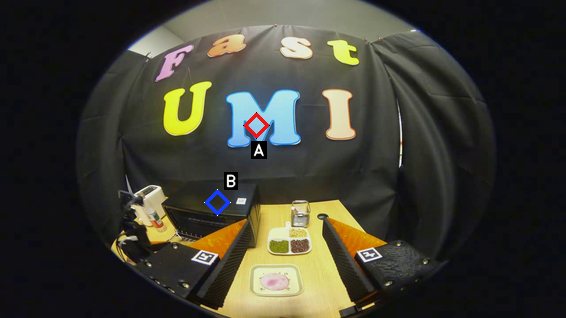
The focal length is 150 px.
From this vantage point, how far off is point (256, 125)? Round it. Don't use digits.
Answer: sixty-one centimetres
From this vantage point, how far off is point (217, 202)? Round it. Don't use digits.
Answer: forty-one centimetres
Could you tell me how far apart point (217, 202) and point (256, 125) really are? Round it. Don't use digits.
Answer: forty centimetres
